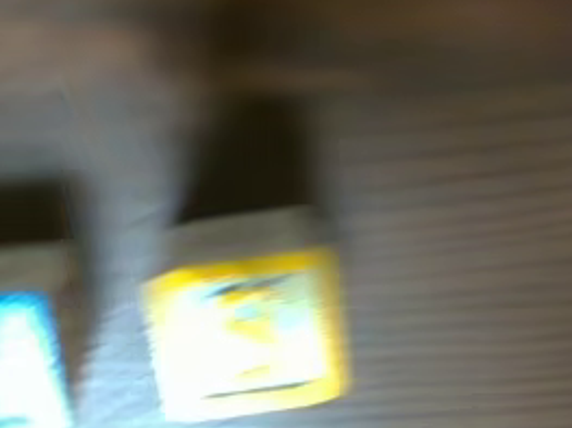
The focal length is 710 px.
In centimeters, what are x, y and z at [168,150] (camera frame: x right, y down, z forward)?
(-2.5, -1.3, 14.5)

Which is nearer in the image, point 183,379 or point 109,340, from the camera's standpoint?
point 183,379

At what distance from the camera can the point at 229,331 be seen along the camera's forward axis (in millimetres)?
124

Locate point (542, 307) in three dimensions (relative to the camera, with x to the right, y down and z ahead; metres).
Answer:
(0.055, 0.021, 0.162)

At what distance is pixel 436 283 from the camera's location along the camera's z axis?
0.16 meters

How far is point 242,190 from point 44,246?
0.04 metres

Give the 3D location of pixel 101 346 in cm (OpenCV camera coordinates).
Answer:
(-4.2, 3.0, 15.4)

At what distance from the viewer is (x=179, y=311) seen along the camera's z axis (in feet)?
0.40

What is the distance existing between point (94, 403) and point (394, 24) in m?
0.10

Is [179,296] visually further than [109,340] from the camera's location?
No

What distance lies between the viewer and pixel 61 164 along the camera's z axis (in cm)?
14.4

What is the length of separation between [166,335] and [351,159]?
0.05m

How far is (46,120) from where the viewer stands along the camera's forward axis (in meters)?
0.14

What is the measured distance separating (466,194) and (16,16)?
98 mm

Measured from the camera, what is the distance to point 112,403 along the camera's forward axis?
0.16 m

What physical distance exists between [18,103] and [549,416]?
137 mm

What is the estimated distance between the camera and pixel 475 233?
0.511 feet

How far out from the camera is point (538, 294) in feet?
0.53

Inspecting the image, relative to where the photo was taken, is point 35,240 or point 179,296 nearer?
point 179,296

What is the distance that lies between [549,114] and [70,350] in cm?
10.7

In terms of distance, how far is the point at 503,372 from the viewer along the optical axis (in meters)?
0.17
